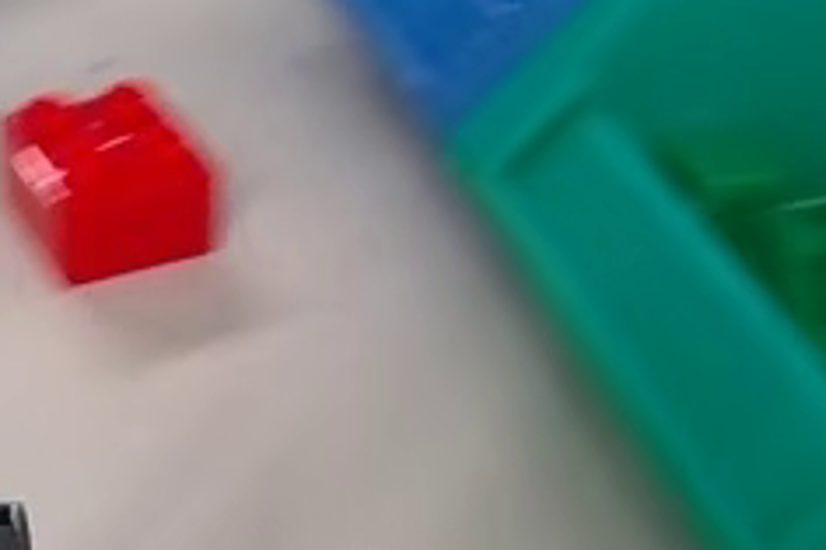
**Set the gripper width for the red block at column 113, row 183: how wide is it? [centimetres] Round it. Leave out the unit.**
4

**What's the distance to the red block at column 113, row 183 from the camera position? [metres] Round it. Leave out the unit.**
0.25

